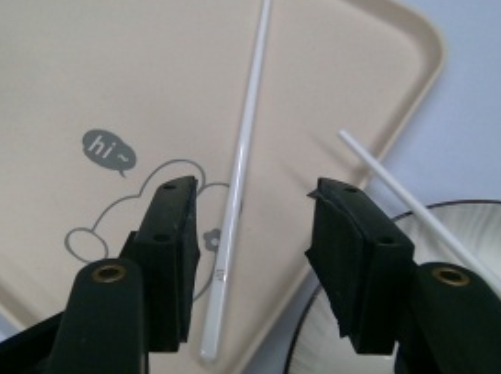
Jaw opening for the small grey speech bubble located at column 107, row 151 in m?
Answer: 0.018 meters.
Hey, which is nearer the camera, the white chopstick located at column 461, row 250 or the small grey speech bubble located at column 107, row 151?
Answer: The white chopstick.
